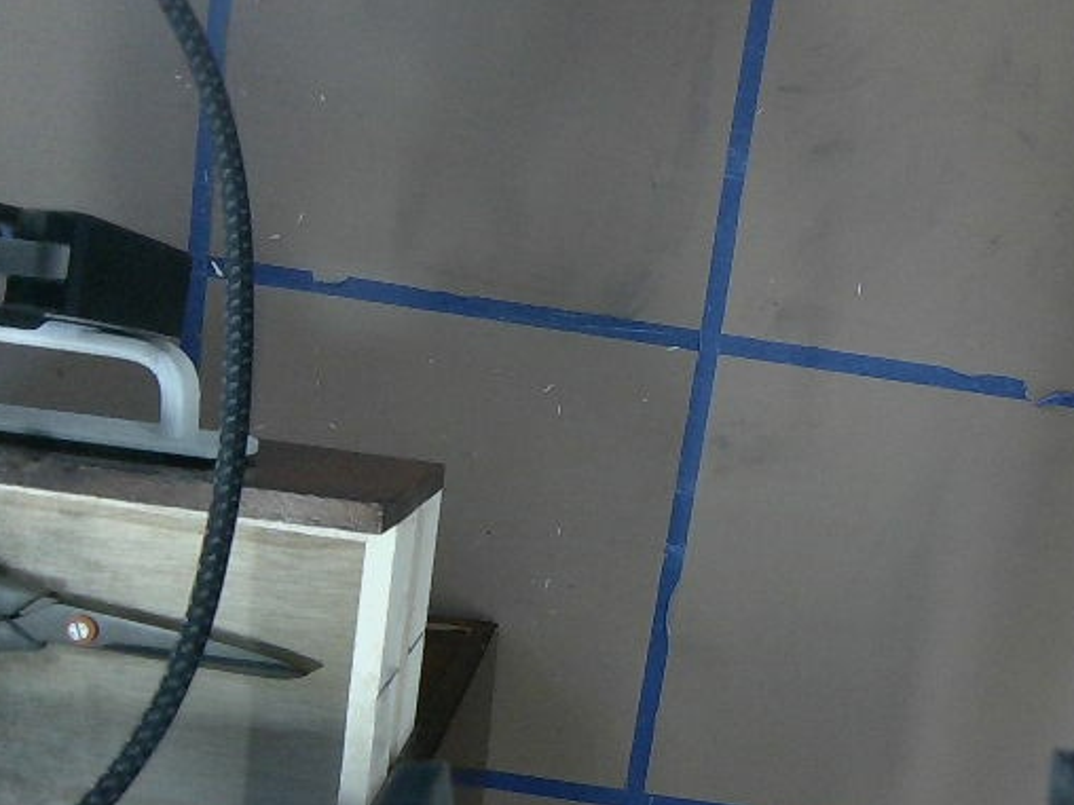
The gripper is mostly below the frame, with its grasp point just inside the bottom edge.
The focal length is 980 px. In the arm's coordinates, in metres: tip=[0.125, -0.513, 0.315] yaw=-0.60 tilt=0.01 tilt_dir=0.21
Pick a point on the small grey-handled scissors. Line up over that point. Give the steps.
Small grey-handled scissors: pixel (28, 618)
Spot straight below the gripper: (697, 476)
Offset right in the picture ≈ -0.236 m
Offset up in the picture ≈ -0.023 m
Picture right, in the arm's axes = (cos(yaw), sin(yaw)) = (cos(-0.60), sin(-0.60)) = (0.825, -0.565)
Picture up, in the arm's axes = (-sin(yaw), cos(yaw)) = (0.565, 0.825)
Move = offset right × picture right + offset up × picture up = -0.236 × (0.825, -0.565) + (-0.023) × (0.565, 0.825) = (-0.208, 0.114) m
Target = tip + move = (0.125, -0.513) + (-0.208, 0.114) = (-0.083, -0.399) m
Length of the move = √((-0.208)² + 0.114²) = 0.237 m
Lined up to begin with (within 0.02 m)? 0.237 ≥ 0.02, so no
